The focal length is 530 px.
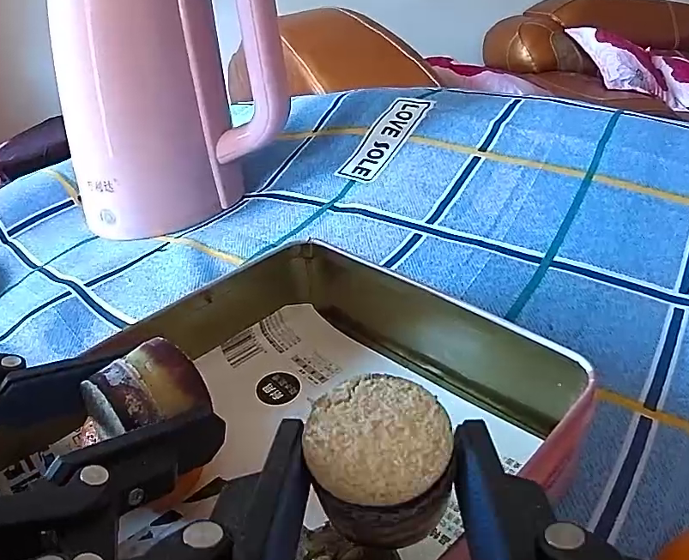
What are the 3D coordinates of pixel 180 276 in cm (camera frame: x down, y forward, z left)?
(-0.2, 30.3, 9.7)

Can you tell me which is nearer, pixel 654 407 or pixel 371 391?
pixel 371 391

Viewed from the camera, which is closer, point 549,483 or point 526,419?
point 549,483

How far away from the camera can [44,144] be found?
152.8 centimetres

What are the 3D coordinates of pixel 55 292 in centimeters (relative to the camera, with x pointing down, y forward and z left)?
(0.7, 30.0, 18.5)

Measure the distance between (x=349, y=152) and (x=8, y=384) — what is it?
0.311 meters

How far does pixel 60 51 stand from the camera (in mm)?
319

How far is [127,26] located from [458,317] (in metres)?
0.287

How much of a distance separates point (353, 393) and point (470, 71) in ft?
4.882

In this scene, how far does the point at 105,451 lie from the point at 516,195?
0.273m

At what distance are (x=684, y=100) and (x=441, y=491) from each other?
7.883 ft

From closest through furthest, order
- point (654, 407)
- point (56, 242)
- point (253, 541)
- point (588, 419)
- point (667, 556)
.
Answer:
point (253, 541) < point (667, 556) < point (588, 419) < point (654, 407) < point (56, 242)

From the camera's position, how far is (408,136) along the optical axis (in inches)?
14.91

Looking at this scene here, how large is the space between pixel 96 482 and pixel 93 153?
310mm

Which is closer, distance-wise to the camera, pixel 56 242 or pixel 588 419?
pixel 588 419

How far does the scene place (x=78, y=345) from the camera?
0.262 meters

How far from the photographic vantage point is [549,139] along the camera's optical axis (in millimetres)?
331

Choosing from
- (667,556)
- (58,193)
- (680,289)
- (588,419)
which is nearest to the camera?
(667,556)

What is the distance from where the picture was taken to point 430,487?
9.6cm

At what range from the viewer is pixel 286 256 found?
237 millimetres

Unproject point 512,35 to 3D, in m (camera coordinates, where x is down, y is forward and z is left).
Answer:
(-1.110, 2.106, -0.740)

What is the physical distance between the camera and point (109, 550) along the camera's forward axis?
0.091 m

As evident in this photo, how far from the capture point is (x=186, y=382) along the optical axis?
144 millimetres
